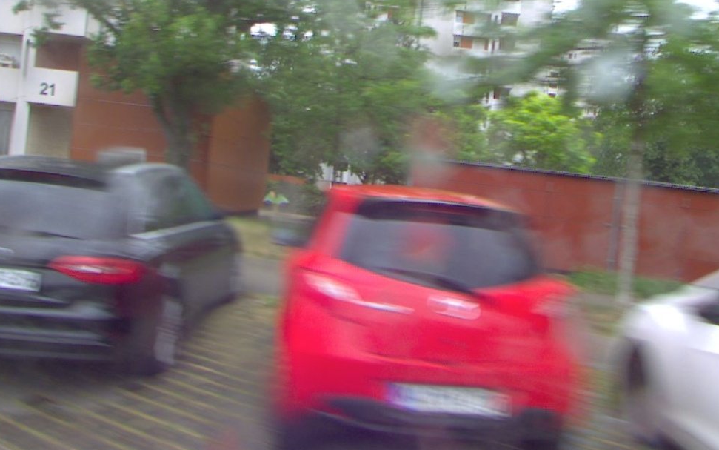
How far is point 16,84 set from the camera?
2962cm

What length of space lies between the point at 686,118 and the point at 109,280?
8661mm

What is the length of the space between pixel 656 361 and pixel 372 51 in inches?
733

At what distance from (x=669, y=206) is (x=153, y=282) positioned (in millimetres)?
14782

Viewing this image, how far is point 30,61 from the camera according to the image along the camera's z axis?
28530 mm

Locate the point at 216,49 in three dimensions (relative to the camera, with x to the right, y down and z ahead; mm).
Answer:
(-2692, -3181, 13743)

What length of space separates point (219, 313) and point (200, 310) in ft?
1.49

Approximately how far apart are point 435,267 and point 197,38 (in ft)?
31.5

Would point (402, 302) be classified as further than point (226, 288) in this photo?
No

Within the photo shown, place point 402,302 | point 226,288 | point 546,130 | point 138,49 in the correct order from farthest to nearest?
1. point 546,130
2. point 138,49
3. point 226,288
4. point 402,302

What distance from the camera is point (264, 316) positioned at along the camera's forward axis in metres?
7.56

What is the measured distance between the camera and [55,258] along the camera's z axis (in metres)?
4.34

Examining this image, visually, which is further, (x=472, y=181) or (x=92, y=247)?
(x=472, y=181)

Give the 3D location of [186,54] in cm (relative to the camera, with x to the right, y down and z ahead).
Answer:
(-294, -278, 1238)

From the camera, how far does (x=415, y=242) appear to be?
3.68 m

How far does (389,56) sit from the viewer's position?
19.3 meters

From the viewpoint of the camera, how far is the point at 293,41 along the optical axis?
49.5 ft

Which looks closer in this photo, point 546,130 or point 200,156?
point 200,156

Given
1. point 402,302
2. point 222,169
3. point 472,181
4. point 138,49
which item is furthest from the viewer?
point 222,169

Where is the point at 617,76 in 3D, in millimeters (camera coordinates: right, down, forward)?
(3274, -1808, 9146)

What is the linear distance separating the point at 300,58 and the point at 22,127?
18.9 meters

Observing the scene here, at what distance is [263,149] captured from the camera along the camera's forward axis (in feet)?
76.2

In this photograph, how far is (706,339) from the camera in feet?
13.6
